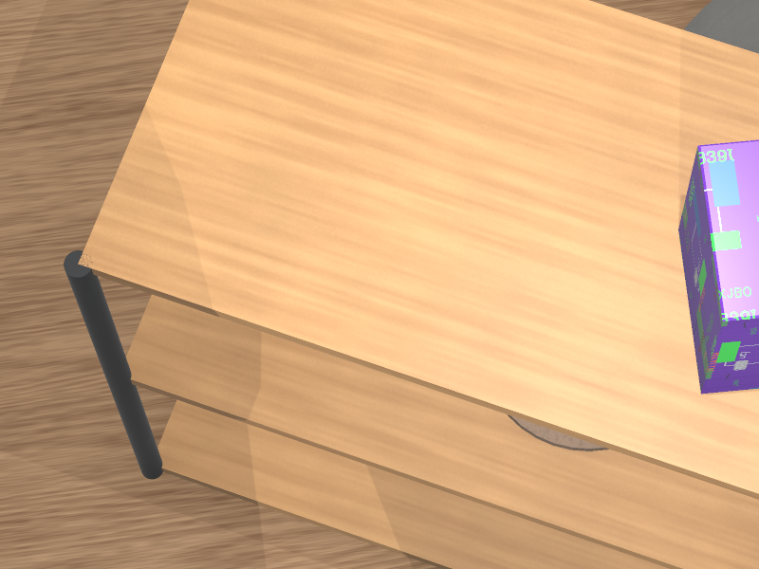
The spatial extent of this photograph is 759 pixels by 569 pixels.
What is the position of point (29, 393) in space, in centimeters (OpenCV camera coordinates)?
(-16.4, 5.1, 128.9)

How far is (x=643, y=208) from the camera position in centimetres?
101.6

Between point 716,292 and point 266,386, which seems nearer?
point 716,292

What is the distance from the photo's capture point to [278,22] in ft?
3.427

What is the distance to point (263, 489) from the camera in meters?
1.263

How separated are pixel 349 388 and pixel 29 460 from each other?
209 millimetres

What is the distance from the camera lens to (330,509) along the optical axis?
1260mm

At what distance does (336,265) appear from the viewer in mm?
1011

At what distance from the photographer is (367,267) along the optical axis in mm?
1011

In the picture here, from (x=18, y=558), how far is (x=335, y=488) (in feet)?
0.489

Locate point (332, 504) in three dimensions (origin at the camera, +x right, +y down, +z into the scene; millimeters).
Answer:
(-22, 101, 1261)

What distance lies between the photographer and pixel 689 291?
0.997 m

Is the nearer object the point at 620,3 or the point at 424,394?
the point at 424,394

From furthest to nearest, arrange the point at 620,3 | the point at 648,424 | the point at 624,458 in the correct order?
the point at 620,3 → the point at 624,458 → the point at 648,424

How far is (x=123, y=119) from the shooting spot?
1334mm

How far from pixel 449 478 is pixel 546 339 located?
0.461 feet

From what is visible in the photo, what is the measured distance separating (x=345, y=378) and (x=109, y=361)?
0.100 m

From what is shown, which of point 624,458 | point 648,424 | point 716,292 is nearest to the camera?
point 716,292

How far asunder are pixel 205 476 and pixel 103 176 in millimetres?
161

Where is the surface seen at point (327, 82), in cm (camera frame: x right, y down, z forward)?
(-2.0, -7.6, 103.6)

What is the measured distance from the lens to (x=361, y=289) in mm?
1008

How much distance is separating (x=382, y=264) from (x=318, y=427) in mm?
140

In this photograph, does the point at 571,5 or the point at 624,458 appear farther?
the point at 624,458
